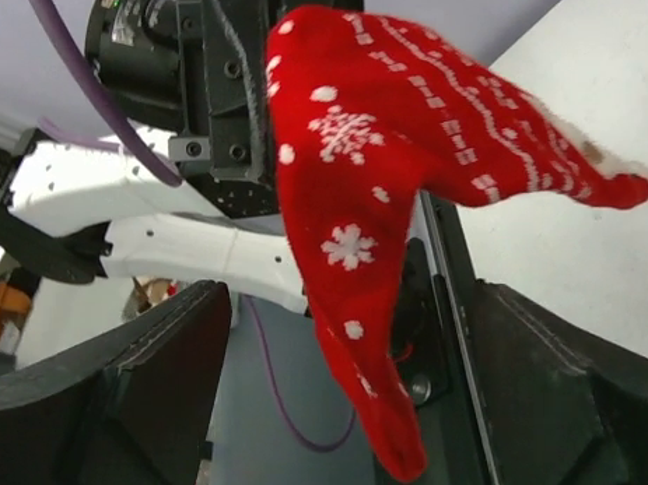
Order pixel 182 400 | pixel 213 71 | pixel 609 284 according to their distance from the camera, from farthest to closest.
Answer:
pixel 609 284 > pixel 213 71 > pixel 182 400

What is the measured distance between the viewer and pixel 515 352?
104mm

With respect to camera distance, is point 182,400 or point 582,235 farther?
point 582,235

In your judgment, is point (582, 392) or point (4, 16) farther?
point (4, 16)

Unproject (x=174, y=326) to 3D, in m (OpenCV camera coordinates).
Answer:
(-0.028, 0.016, 0.106)

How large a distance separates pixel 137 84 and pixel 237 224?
265 millimetres

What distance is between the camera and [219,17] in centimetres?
18.6

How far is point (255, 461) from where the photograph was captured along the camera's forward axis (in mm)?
791

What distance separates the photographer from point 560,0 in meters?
0.636

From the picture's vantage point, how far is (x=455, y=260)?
60.3cm

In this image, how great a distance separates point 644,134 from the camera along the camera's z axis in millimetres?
461

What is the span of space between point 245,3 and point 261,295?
384 mm

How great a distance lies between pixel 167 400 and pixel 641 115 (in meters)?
0.504

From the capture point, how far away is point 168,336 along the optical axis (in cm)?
10.2

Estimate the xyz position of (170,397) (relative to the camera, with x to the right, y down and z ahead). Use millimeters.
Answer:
(-28, 28, 102)

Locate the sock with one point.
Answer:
[375, 154]

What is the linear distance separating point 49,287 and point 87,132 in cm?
207.9

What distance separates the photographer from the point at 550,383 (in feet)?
0.282
